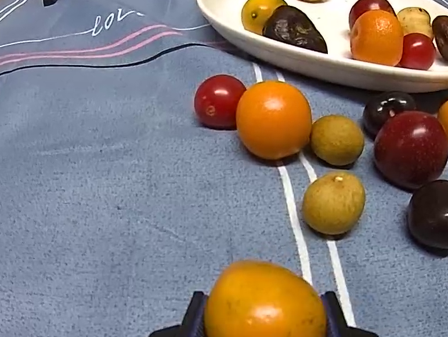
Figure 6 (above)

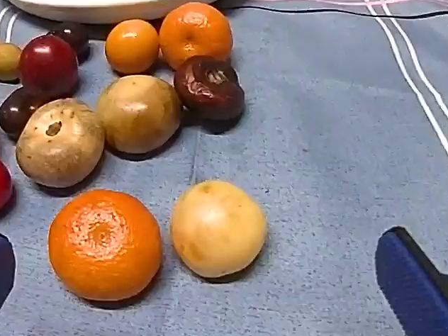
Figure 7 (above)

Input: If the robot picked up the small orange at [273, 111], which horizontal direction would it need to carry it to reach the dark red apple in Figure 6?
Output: Right.
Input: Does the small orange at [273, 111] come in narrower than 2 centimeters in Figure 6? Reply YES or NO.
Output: NO.
